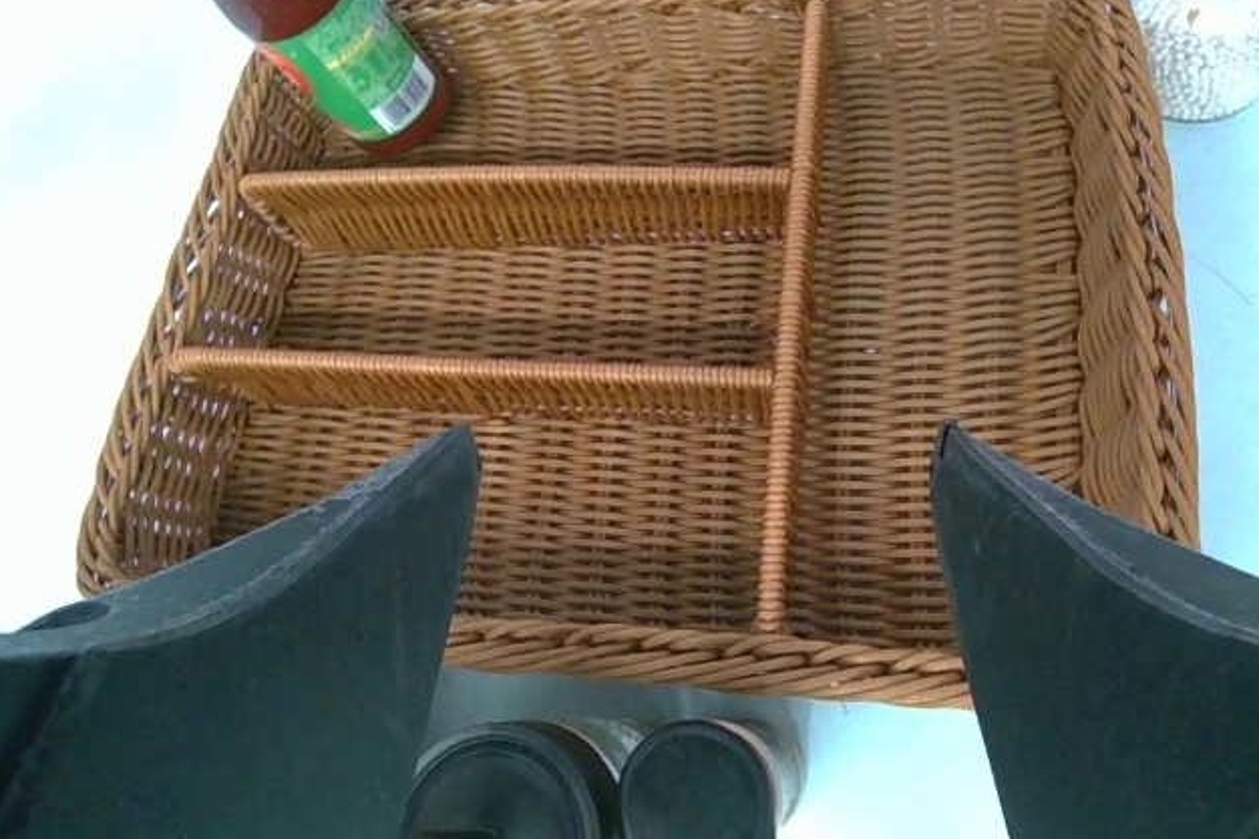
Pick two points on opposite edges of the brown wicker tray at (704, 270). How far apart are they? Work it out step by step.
True span ≈ 40.1 cm
Edges: (131, 377), (1184, 315)
Apparent span = √((1184 - 131)² + (377 - 315)²) = 1055 px
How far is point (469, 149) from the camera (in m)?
0.438
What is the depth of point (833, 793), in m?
0.305
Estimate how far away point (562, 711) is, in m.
0.333
